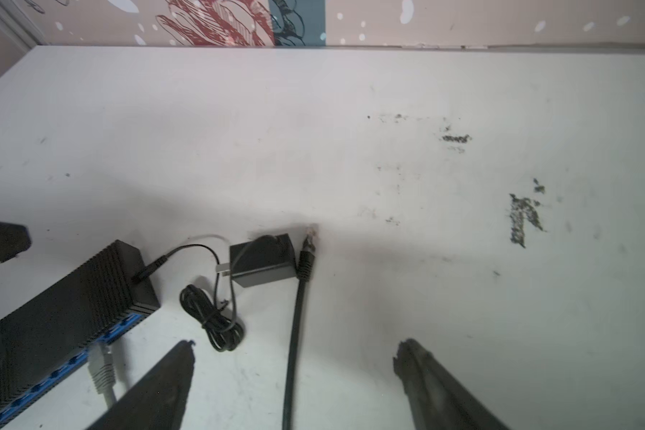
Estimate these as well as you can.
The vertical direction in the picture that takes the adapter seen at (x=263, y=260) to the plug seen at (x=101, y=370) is down.
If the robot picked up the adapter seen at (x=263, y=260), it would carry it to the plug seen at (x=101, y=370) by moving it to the left in the frame.
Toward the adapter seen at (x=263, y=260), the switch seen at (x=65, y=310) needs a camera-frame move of 17 cm right, 4 cm up and 1 cm back.
